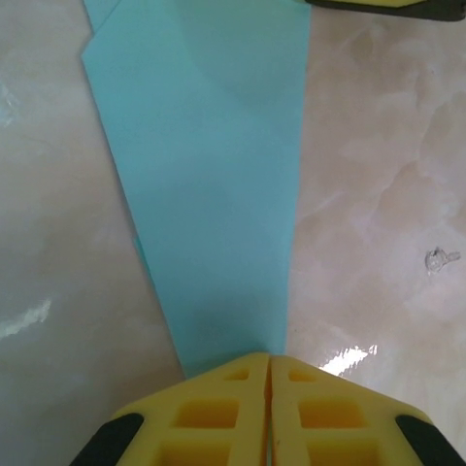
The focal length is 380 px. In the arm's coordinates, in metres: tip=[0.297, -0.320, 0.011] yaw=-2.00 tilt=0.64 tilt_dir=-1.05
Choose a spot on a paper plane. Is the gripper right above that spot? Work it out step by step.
Paper plane: at (216, 176)
Spot straight below the gripper: (266, 374)
Error right in the picture ≈ -0.013 m
Error up in the picture ≈ 0.048 m
Picture right, in the arm's axes = (cos(yaw), sin(yaw)) = (cos(-2.00), sin(-2.00)) = (-0.416, -0.909)
Picture up, in the arm's axes = (-sin(yaw), cos(yaw)) = (0.909, -0.416)
Move = error right * picture right + error up * picture up = -0.013 * (-0.416, -0.909) + 0.048 * (0.909, -0.416) = (0.049, -0.008) m
Target = tip + move = (0.297, -0.320) + (0.049, -0.008) = (0.346, -0.328) m
Length of the move = sqrt(0.049^2 + (-0.008)^2) = 0.050 m
Lined up (within 0.02 m)? 0.050 >= 0.02, so no
